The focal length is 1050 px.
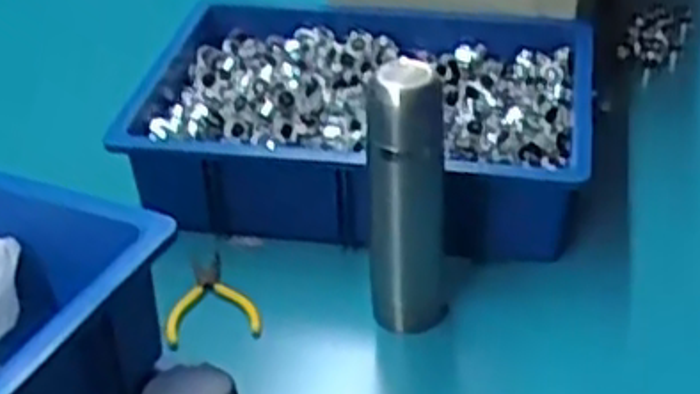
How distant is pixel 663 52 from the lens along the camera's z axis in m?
1.24

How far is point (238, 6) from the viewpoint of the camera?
3.705ft

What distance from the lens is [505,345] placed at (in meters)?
0.97

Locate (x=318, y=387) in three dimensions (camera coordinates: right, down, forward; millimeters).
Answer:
(-26, 162, 898)

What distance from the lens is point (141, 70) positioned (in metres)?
1.18

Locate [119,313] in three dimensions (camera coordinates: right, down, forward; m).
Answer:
(-0.140, 0.071, 0.650)

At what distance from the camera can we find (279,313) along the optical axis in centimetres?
91.3

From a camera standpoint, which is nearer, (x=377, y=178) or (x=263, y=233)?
(x=377, y=178)

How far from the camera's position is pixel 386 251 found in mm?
866

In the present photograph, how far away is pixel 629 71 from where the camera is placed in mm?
1194

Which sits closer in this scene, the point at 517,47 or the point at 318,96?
the point at 318,96

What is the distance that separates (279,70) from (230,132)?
9.8 cm

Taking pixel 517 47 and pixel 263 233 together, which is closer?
pixel 263 233

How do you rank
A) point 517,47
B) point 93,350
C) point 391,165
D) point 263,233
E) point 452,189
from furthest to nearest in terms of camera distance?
point 517,47
point 263,233
point 452,189
point 391,165
point 93,350

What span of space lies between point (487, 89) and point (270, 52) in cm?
22.5

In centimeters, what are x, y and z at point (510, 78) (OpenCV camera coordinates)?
(16.5, -12.1, 107.5)

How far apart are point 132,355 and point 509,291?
1.308 ft

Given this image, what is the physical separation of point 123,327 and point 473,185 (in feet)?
1.15

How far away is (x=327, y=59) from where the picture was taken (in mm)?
1077

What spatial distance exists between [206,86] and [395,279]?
0.30 m

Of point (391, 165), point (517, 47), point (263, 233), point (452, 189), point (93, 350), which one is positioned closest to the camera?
point (93, 350)

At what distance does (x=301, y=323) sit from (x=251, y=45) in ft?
1.11

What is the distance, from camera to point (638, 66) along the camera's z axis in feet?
3.94
